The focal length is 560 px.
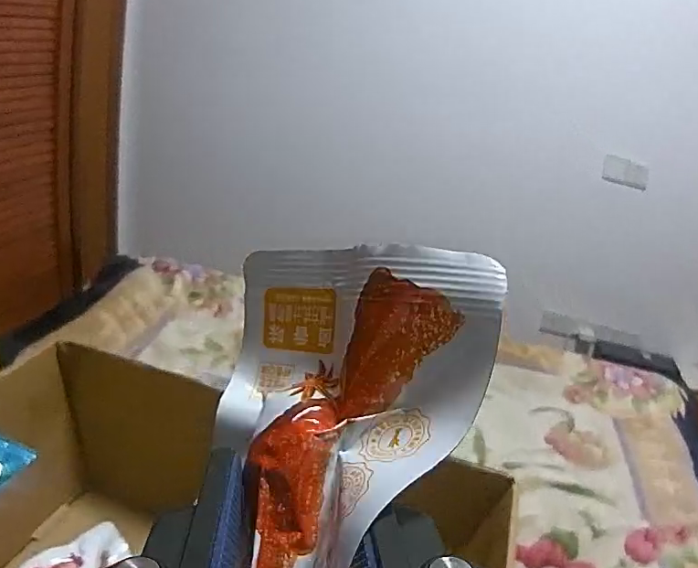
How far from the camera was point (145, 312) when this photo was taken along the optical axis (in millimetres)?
1085

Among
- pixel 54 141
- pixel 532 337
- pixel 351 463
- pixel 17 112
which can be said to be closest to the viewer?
pixel 351 463

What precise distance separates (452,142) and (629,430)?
118.5cm

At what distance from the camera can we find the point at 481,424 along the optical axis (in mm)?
1041

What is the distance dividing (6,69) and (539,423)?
127.5 centimetres

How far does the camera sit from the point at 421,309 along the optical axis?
10.8cm

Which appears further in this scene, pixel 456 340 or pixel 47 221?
pixel 47 221

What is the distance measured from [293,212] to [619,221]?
1.218 m

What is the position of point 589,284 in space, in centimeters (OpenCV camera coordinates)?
(89.2, -1.0, 195.0)

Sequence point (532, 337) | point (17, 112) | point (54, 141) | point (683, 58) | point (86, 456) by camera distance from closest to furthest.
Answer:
point (86, 456)
point (17, 112)
point (54, 141)
point (683, 58)
point (532, 337)

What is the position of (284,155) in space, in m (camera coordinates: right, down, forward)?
(-0.235, -0.484, 2.063)

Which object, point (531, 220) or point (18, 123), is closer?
point (18, 123)

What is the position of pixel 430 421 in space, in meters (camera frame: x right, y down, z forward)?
(0.016, 0.026, 0.105)

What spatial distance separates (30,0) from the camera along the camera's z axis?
2.969 feet

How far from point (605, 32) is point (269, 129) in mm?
1274

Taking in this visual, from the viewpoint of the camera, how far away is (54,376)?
337 mm

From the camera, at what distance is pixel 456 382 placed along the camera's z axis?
0.348 feet

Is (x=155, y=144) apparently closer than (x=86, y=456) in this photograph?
No

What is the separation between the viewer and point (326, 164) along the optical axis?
6.688ft

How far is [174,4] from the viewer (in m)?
1.949

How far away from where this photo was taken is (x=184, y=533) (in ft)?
0.283

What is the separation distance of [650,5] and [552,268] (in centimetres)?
103.3

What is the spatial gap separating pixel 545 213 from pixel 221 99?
1.273 m
